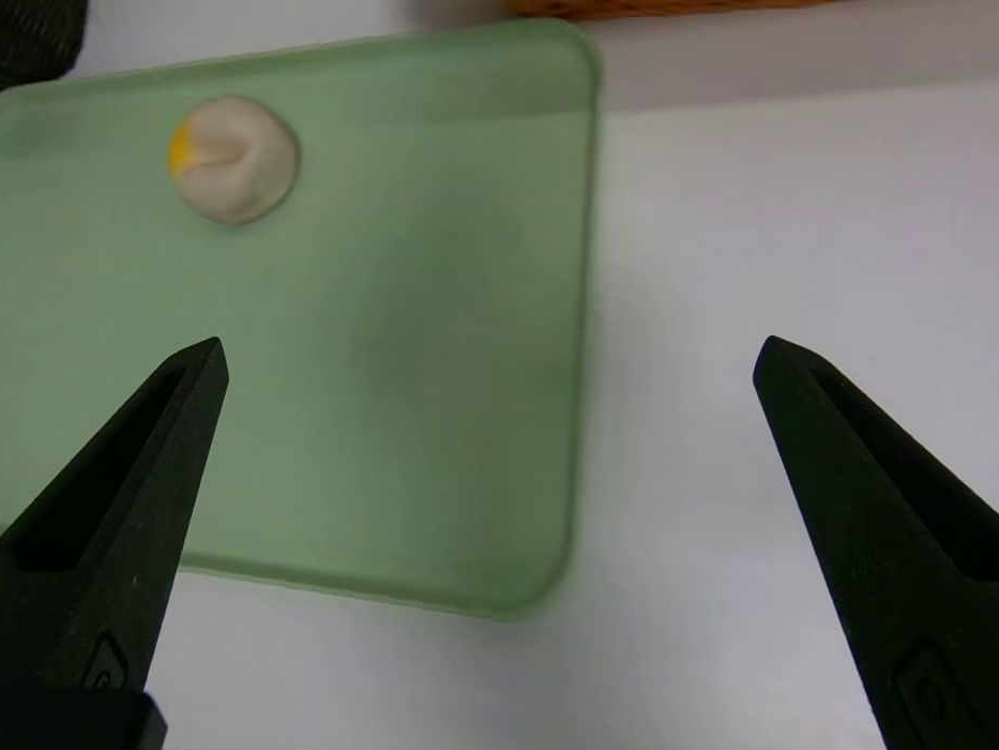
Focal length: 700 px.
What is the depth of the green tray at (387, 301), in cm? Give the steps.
Actual span: about 27.2 cm
Edges: (243, 576), (274, 54)
Apparent span = sqrt((274 - 243)^2 + (576 - 54)^2) = 523 px
Distance from the camera = focal length * actual span / apparent span = 700 * 27.2 / 523 = 36.4 cm
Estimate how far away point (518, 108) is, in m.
0.33
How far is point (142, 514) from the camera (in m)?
0.08
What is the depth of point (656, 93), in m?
0.31
